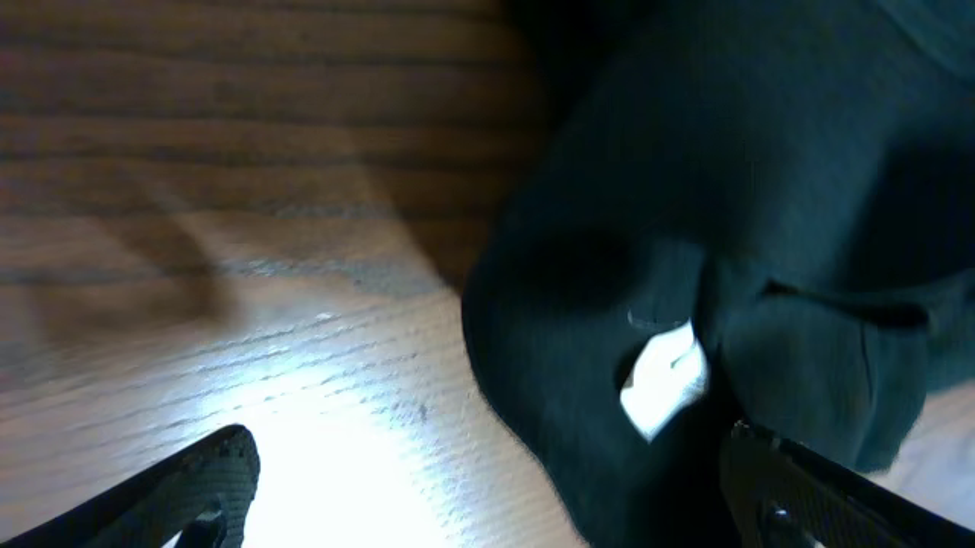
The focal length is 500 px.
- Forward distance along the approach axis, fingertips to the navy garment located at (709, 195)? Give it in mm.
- 57 millimetres in the pointing direction.
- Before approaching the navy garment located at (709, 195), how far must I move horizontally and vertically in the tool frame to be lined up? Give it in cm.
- Move the gripper 5.9 centimetres right and 3.3 centimetres up.
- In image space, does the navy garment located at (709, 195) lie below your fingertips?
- No.
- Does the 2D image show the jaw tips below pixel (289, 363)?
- Yes.
